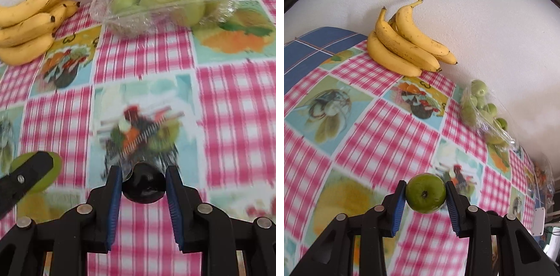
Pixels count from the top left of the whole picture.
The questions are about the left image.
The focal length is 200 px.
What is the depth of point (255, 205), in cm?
14.5
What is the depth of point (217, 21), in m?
0.207
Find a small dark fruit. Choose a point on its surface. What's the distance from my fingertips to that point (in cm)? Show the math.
Where the fingertips would meet: pixel (143, 175), depth ≈ 12.9 cm
Small dark fruit: pixel (143, 186), depth ≈ 11.7 cm
Ahead = object depth - fingertip depth = 11.7 - 12.9 = -1.2 cm
Right of the fingertips ≈ 0.0 cm
Down from the fingertips ≈ 0.4 cm
Distance = √(ahead² + right² + down²) = √((-1.2)² + 0.0² + 0.4²) = 1.3 cm
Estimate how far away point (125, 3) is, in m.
0.247
